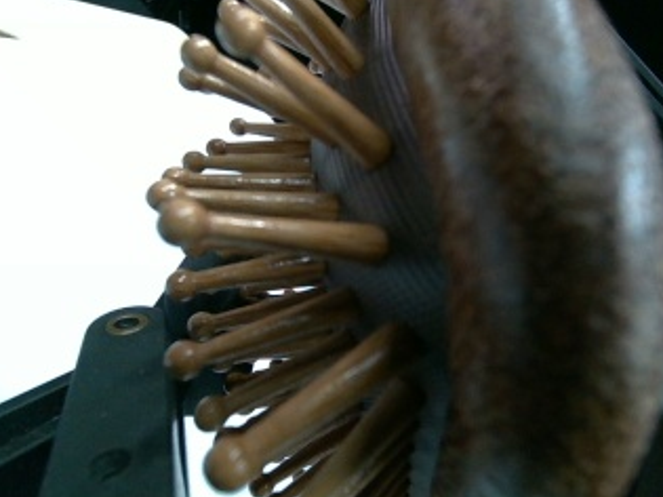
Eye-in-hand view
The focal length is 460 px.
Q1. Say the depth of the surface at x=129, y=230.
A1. About 31.2 centimeters.

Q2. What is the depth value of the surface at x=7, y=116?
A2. Maybe 29.7 centimeters.

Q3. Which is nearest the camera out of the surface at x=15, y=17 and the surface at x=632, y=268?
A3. The surface at x=632, y=268 is nearer the lens.

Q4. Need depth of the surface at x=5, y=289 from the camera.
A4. 23.6 centimeters or so.

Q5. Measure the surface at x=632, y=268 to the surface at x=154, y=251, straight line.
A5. About 31.1 centimeters.

